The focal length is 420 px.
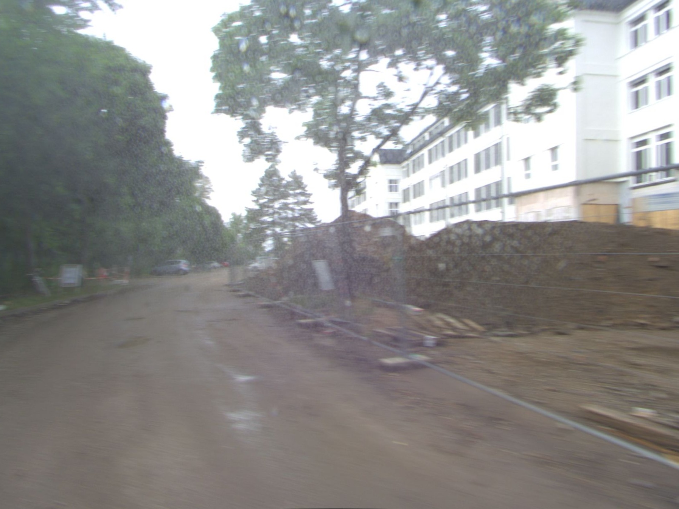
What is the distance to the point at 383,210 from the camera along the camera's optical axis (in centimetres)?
7218

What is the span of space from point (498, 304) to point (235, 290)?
1123 centimetres

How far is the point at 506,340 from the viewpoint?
7.05 metres

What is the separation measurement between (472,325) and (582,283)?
10.3 feet

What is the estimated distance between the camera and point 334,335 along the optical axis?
7.73 metres

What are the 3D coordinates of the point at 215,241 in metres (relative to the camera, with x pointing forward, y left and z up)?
(79.62, 23.80, 2.29)

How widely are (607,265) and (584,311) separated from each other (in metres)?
1.67

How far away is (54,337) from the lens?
7.76m

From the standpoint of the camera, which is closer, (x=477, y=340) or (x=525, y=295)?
(x=477, y=340)

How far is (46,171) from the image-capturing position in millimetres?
14281

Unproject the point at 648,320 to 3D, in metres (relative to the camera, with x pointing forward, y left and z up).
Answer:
(7.89, -5.81, -1.19)

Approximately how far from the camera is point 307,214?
228 feet

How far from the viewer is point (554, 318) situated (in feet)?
28.0

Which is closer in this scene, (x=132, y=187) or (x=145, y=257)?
(x=132, y=187)

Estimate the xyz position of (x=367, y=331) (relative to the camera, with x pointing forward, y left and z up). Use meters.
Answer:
(7.92, -0.53, -1.40)

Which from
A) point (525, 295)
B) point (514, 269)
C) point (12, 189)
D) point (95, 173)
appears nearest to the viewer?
point (525, 295)

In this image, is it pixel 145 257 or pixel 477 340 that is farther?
pixel 145 257

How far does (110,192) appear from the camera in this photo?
17926mm

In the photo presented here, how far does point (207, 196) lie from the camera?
7962cm

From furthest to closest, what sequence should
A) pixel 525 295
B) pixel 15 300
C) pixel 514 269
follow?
pixel 15 300 → pixel 514 269 → pixel 525 295

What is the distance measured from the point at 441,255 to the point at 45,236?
73.3 ft

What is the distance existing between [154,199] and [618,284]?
19.2 m

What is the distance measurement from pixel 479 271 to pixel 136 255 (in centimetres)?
4221
